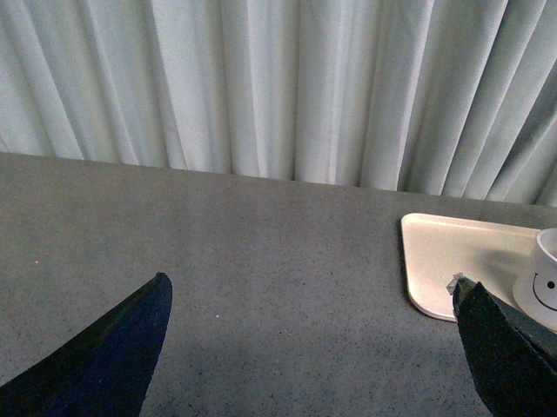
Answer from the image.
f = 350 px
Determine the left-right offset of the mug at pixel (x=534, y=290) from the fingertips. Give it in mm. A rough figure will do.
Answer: 280 mm right.
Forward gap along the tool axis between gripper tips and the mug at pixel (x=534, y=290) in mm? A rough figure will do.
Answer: 214 mm.
